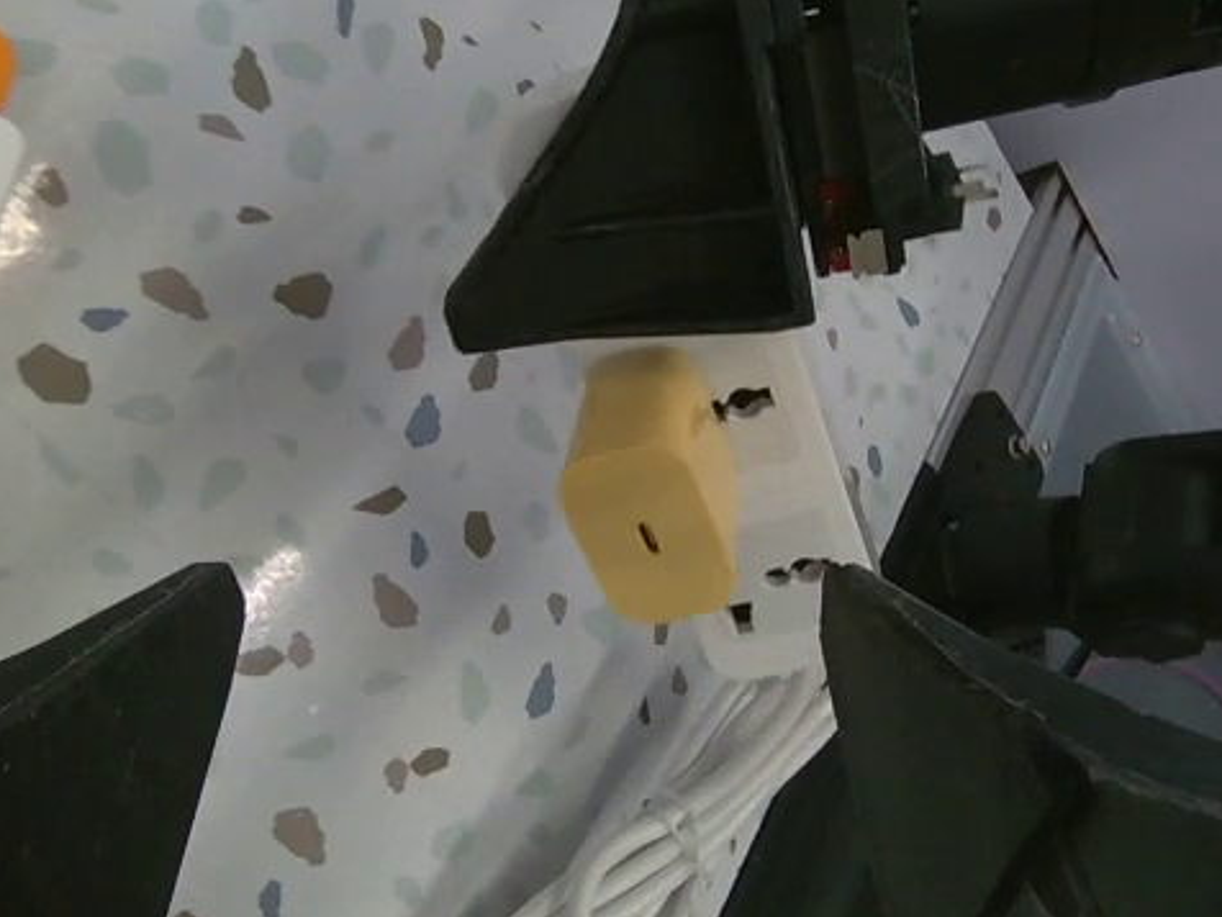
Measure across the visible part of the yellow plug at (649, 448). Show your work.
True span: about 5.6 cm
Opposite edges: (649, 350), (649, 620)
Span in pixels = 620 - 350 = 270 px
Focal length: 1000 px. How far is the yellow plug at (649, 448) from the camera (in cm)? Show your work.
Depth = focal length * true span / span in pixels = 1000 * 5.6 / 270 = 20.7 cm
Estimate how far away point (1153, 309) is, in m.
0.691
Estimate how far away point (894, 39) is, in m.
0.167
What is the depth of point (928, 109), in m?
0.187
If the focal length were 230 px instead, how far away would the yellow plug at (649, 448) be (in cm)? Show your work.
Depth = focal length * true span / span in pixels = 230 * 5.6 / 270 = 4.8 cm
